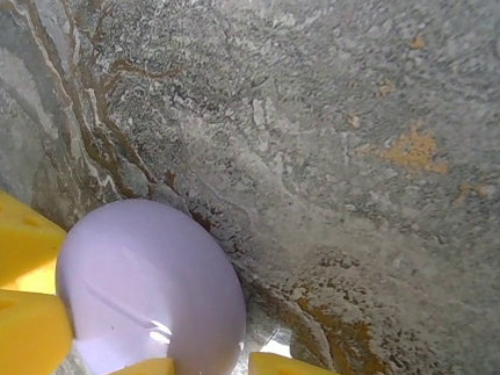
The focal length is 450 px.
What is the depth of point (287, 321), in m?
0.097
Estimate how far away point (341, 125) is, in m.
0.080
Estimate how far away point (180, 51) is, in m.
0.097
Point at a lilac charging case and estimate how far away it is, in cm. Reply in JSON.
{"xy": [147, 283], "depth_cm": 9.0}
